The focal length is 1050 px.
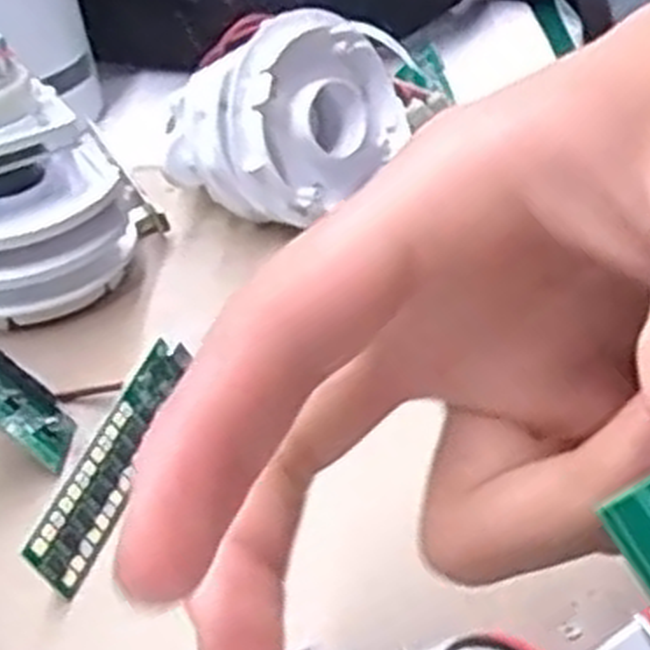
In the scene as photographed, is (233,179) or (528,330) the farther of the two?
(233,179)

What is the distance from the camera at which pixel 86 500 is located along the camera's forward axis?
252mm

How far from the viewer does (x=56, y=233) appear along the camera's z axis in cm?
31.3

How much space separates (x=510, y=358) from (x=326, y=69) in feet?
0.681

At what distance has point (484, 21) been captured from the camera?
0.521 m

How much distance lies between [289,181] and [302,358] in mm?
215

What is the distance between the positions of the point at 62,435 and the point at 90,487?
34 mm

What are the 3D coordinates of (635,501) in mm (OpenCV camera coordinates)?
(37, 21, 127)

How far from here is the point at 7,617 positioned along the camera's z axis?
0.781 feet

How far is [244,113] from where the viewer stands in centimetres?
33.3

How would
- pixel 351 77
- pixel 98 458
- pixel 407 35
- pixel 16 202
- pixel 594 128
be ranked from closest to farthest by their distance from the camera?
1. pixel 594 128
2. pixel 98 458
3. pixel 16 202
4. pixel 351 77
5. pixel 407 35

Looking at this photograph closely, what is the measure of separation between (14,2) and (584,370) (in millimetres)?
346

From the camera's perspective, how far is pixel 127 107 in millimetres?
483

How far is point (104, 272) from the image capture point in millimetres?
332

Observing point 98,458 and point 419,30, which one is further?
point 419,30

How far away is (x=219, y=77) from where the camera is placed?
1.123 ft

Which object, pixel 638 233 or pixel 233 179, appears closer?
pixel 638 233

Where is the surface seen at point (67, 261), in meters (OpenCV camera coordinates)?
(-0.079, -0.019, 0.321)

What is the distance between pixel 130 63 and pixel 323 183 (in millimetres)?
200

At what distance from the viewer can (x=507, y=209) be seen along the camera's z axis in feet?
0.491

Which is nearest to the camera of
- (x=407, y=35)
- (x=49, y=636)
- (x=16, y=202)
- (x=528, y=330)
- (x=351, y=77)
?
(x=528, y=330)

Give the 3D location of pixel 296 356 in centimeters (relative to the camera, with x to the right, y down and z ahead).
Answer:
(-0.4, 0.4, 14.1)
